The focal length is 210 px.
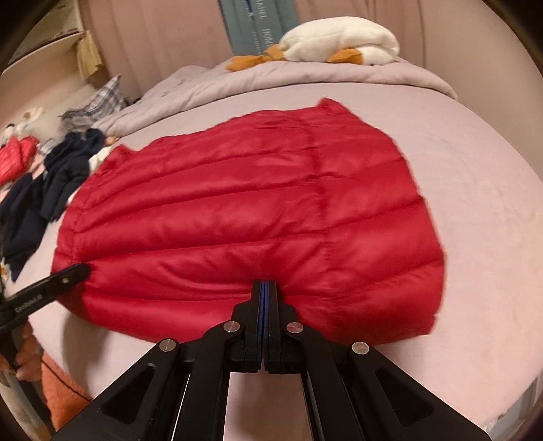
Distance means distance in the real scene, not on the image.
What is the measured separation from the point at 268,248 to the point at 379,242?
0.198 ft

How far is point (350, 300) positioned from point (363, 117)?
0.370 meters

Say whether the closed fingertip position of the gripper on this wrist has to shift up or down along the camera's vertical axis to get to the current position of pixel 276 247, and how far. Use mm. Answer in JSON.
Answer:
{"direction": "up", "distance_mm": 29}

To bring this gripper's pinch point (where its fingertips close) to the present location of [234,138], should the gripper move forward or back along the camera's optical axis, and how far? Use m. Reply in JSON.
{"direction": "forward", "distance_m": 0.031}

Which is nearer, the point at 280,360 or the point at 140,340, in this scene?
the point at 280,360

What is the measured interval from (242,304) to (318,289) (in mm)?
40

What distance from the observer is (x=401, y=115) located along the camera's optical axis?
32.3 centimetres

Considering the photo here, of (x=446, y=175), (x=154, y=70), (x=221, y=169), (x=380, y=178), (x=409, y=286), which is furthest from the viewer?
(x=154, y=70)

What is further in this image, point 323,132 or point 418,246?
point 323,132

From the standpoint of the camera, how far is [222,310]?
115 mm

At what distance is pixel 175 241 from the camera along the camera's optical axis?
0.411 ft

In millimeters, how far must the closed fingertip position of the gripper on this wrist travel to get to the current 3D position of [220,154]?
108

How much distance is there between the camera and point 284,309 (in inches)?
3.63

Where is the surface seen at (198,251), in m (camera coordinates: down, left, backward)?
(0.011, 0.044, -0.122)

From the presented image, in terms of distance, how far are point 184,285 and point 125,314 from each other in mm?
61

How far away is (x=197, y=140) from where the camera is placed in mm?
177

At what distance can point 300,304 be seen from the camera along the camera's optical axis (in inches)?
4.24

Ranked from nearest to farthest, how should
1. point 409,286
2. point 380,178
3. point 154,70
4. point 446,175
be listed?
point 409,286, point 380,178, point 446,175, point 154,70

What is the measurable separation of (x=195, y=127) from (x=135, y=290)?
0.476 metres

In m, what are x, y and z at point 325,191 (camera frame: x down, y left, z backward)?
(-0.025, -0.032, -0.120)

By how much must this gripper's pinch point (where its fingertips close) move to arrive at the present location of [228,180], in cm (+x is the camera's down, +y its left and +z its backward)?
(-7.2, 2.9, -0.6)

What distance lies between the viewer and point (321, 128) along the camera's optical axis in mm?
159

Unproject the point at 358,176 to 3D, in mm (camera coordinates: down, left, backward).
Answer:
(-36, -55, -121)

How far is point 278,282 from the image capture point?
0.379 ft

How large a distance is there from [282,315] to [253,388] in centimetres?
7.5

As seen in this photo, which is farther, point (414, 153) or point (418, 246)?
point (414, 153)

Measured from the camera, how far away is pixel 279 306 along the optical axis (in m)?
0.095
